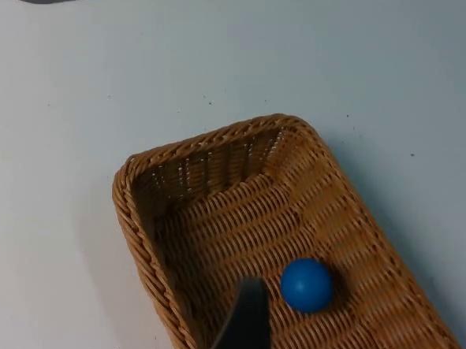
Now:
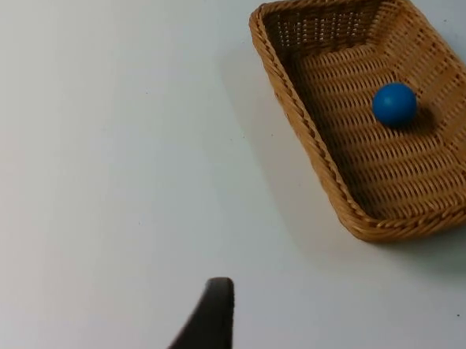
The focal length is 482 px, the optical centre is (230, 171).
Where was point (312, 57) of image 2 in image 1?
[199, 203]
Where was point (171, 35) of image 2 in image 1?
[2, 176]
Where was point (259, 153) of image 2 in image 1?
out of view
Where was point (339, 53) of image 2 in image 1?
[231, 191]
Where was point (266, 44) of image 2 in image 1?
[139, 232]
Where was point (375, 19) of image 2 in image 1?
[273, 146]
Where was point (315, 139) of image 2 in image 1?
out of view
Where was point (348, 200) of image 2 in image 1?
out of view
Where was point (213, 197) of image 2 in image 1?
out of view
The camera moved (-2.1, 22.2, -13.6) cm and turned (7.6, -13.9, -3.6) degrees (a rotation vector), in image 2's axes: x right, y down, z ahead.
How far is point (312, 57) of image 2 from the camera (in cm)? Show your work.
In image 1: (199, 203)
Lens distortion: small
Corrected for the turn = (199, 203) rotated by (-7.6, 13.9, 3.6) degrees = (313, 271)
Shift in y = 271 - 57 = 214 px
Pixels from centre = 271 - 171 = 100 px
Depth = (focal length * move down - pixels from centre * move ahead) / shift = (482 * 22.2 - 100 * (-13.6)) / 214 = (10700.4 - (-1360)) / 214 = 12060.4 / 214 = 56.4 cm
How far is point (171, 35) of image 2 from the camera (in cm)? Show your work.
In image 1: (2, 176)
Lens distortion: small
Corrected for the turn = (2, 176) rotated by (-7.6, 13.9, 3.6) degrees = (130, 228)
Shift in y = 228 - 35 = 193 px
Pixels from centre = 228 - 171 = 57 px
Depth = (focal length * move down - pixels from centre * move ahead) / shift = (482 * 22.2 - 57 * (-13.6)) / 193 = (10700.4 - (-775.2)) / 193 = 11475.6 / 193 = 59.5 cm
